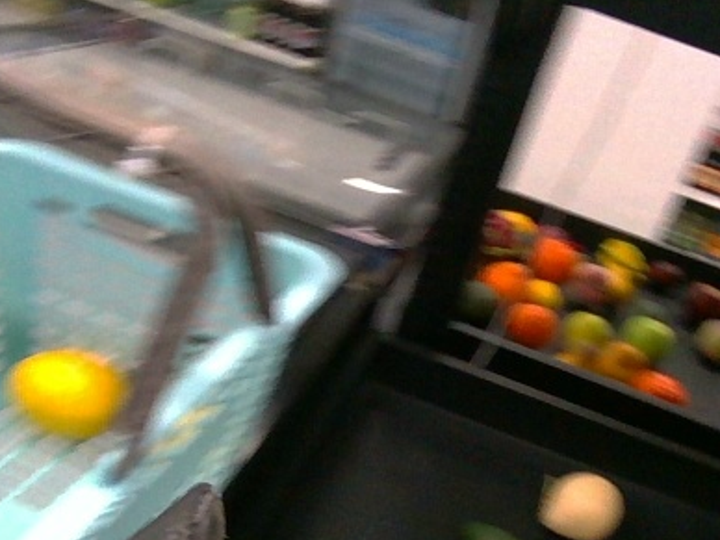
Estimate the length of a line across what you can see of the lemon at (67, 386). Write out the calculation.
Real size ≈ 6.8 cm
Edge pixels: (45, 432), (86, 349)
Size in pixels = √((86 - 45)² + (432 - 349)²) = 93 px
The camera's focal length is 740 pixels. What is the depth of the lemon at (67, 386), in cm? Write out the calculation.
Depth = focal length · real size / size in pixels = 740 · 6.8 / 93 = 54.1 cm
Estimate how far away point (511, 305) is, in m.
1.306
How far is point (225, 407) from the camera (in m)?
0.443
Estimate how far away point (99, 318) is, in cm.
56.8
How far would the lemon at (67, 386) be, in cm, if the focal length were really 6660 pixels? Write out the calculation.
Depth = focal length · real size / size in pixels = 6660 · 6.8 / 93 = 487.0 cm
